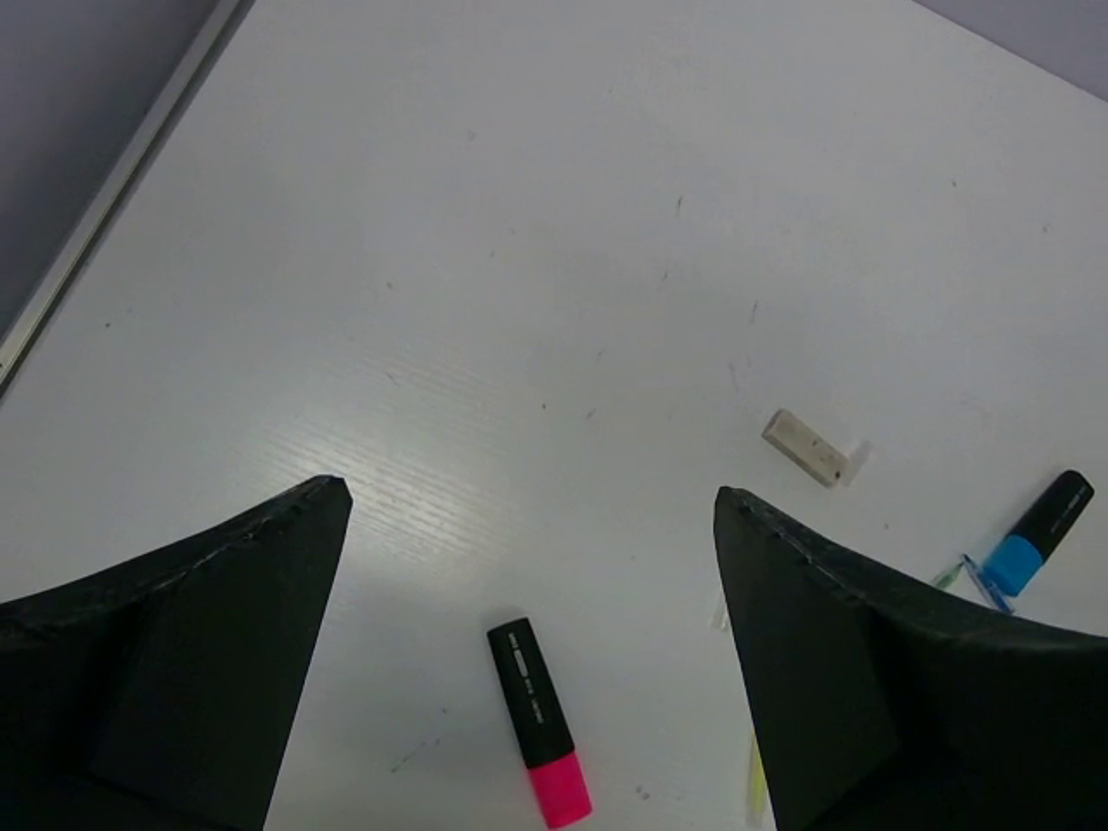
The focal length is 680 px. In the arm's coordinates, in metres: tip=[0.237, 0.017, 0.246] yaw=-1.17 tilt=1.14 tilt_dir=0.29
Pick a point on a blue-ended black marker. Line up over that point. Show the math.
Blue-ended black marker: at (1048, 520)
Going straight down, the gripper lands at: (449, 555)
Offset right in the image ~ 0.385 m
Offset up in the image ~ 0.027 m
Image right, in the arm's axes = (cos(yaw), sin(yaw)) = (cos(-1.17), sin(-1.17)) = (0.390, -0.921)
Image up, in the arm's axes = (-sin(yaw), cos(yaw)) = (0.921, 0.390)
Move = offset right * image right + offset up * image up = 0.385 * (0.390, -0.921) + 0.027 * (0.921, 0.390) = (0.175, -0.344) m
Goal = tip + move = (0.237, 0.017) + (0.175, -0.344) = (0.412, -0.327) m
Length of the move = sqrt(0.175**2 + (-0.344)**2) = 0.386 m
Lined up before the move (within 0.02 m)? 0.386 >= 0.02, so no
